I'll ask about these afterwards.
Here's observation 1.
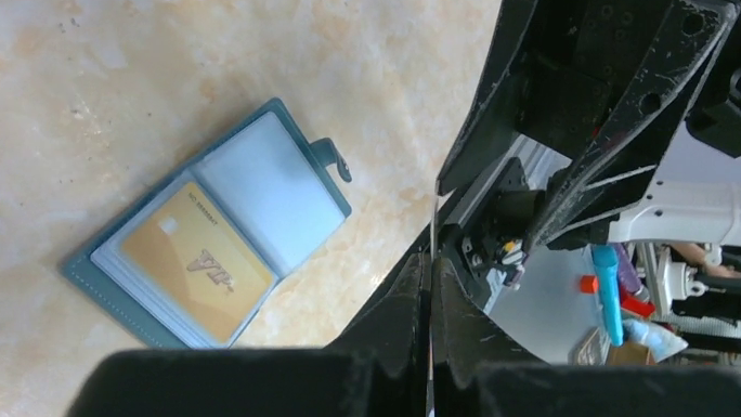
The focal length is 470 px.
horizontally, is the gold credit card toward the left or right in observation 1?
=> Left.
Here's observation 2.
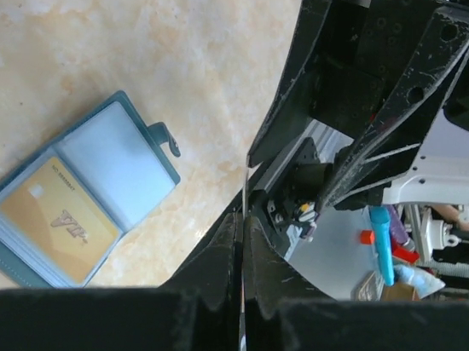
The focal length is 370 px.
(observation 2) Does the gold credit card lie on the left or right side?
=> Left.
